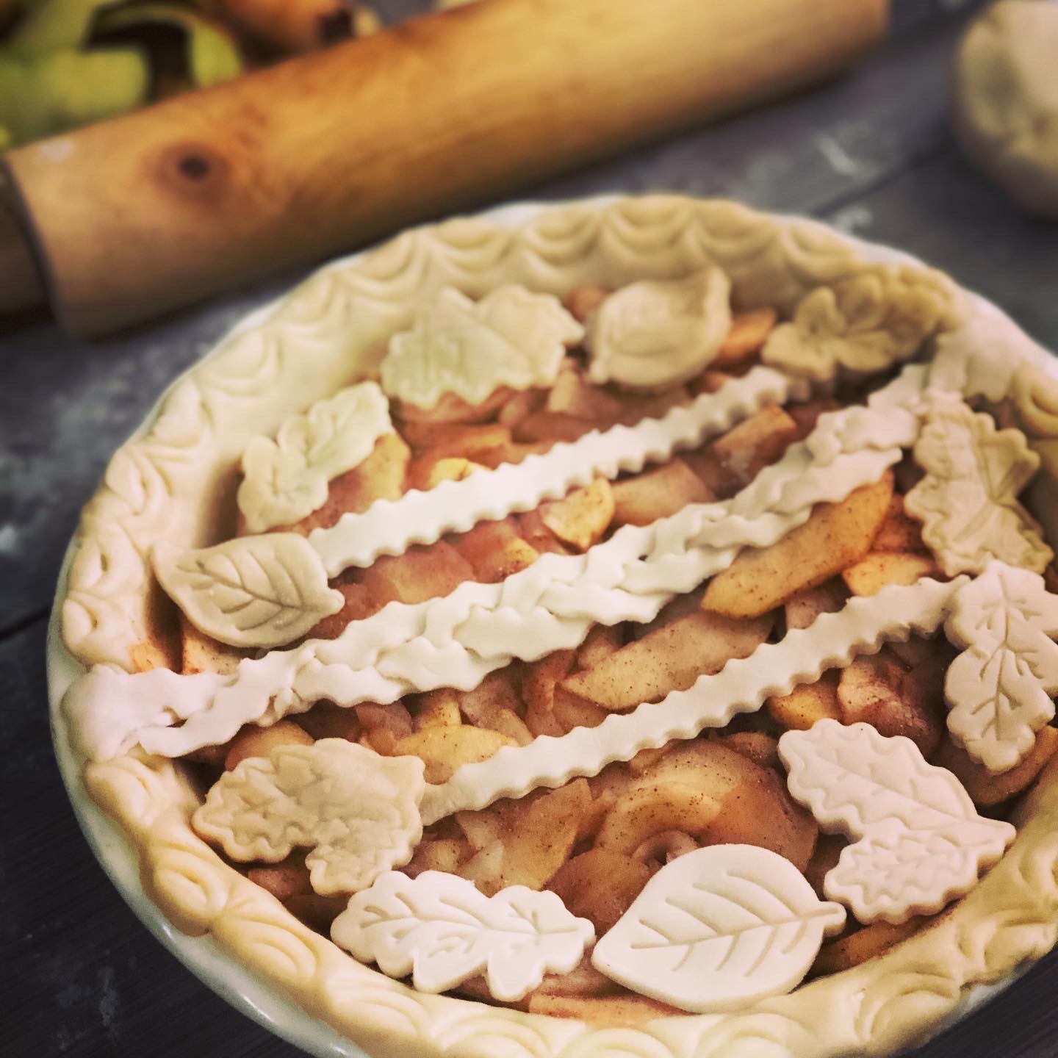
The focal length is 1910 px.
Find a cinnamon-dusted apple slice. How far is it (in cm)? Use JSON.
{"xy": [668, 659], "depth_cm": 49.5}
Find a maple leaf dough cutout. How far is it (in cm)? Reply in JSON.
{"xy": [461, 932], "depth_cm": 44.7}
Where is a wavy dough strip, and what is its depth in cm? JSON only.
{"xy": [495, 610], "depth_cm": 49.7}
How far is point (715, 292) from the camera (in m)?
0.56
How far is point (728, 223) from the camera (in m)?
0.57
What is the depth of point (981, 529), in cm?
50.6
